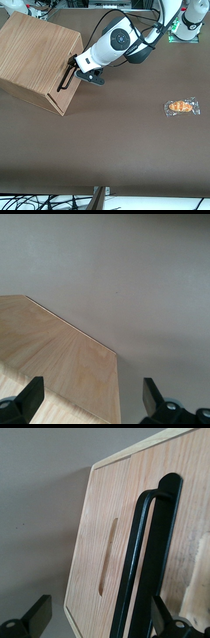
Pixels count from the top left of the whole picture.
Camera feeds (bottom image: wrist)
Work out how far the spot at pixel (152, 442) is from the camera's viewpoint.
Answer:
20.6 centimeters
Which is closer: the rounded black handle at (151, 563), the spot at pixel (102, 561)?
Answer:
The rounded black handle at (151, 563)
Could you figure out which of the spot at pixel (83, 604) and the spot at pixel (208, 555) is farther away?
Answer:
The spot at pixel (83, 604)
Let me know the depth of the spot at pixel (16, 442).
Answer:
31.5 centimeters
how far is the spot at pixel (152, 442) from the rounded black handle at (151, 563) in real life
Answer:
14.8 centimeters
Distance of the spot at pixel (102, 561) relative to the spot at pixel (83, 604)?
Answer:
10.2 centimeters
